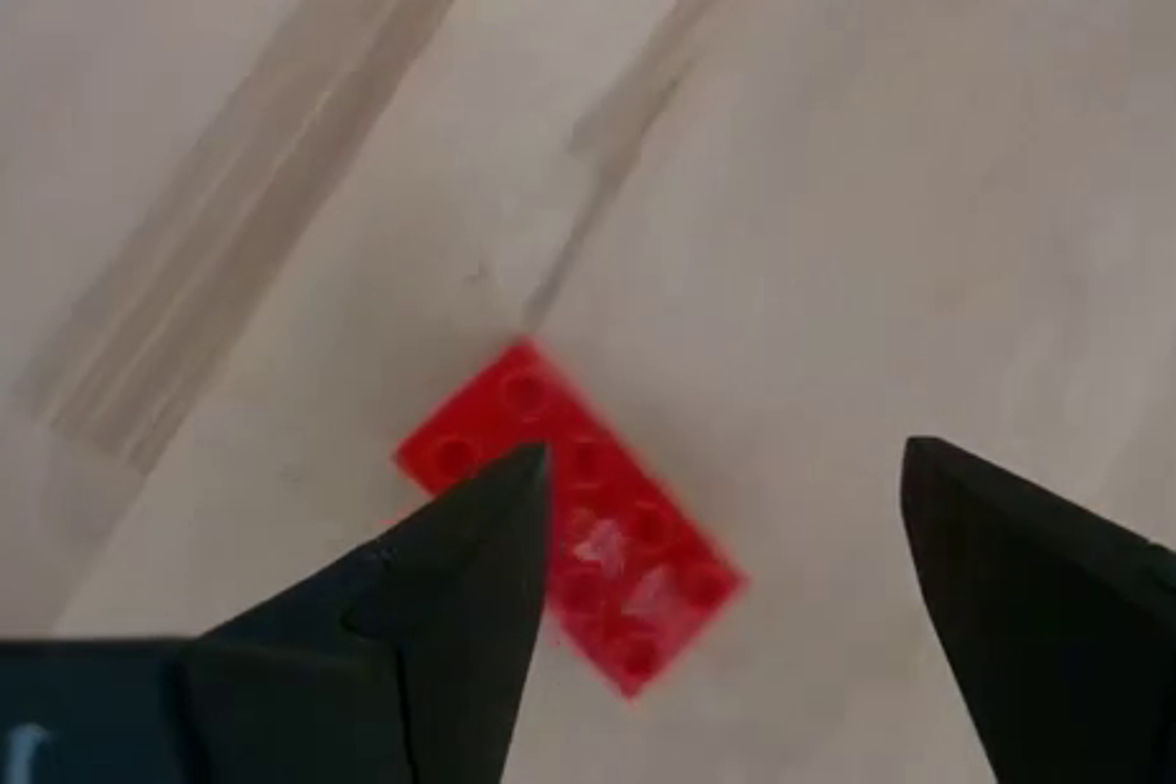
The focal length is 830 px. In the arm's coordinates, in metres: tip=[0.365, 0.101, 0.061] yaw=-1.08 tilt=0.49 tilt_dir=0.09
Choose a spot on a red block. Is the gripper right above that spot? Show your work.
Red block: pixel (579, 515)
Going straight down, the gripper lands at: (634, 448)
Gap right in the picture ≈ -0.015 m
Gap up in the picture ≈ -0.011 m
Picture right, in the arm's axes = (cos(yaw), sin(yaw)) = (cos(-1.08), sin(-1.08)) = (0.471, -0.882)
Picture up, in the arm's axes = (-sin(yaw), cos(yaw)) = (0.882, 0.471)
Move = gap right * picture right + gap up * picture up = -0.015 * (0.471, -0.882) + (-0.011) * (0.882, 0.471) = (-0.017, 0.008) m
Target = tip + move = (0.365, 0.101) + (-0.017, 0.008) = (0.348, 0.109) m
Length of the move = sqrt((-0.017)^2 + 0.008^2) = 0.019 m
Lined up (within 0.02 m)? 0.019 < 0.02, so yes
